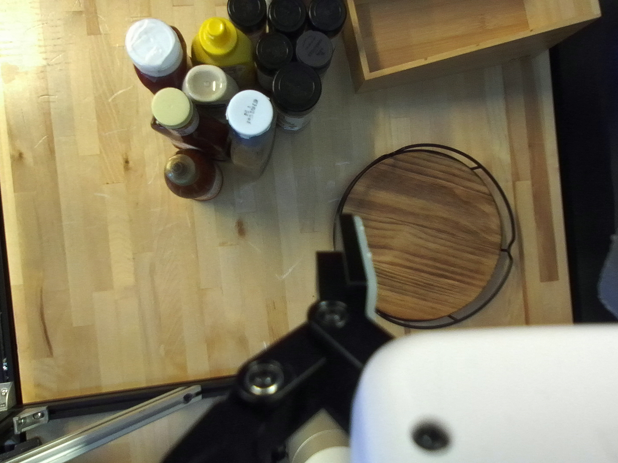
What's the camera's distance to point [255, 141]? Measure in cm. Number only.
42.5
Okay, point [189, 70] versus point [548, 300]: which one's closer to the camera?
point [189, 70]
How much distance separates the camera from point [173, 338]? Measure in cm. Number only.
60.8
Tell me the distance from the viewpoint to point [61, 220]. Measure in cm. Number only.
59.2
Estimate how far from the lens point [137, 262] is. Measure in cm. Number only.
60.2
From the camera, how far is point [18, 138]? Measure in cm. Number only.
58.5
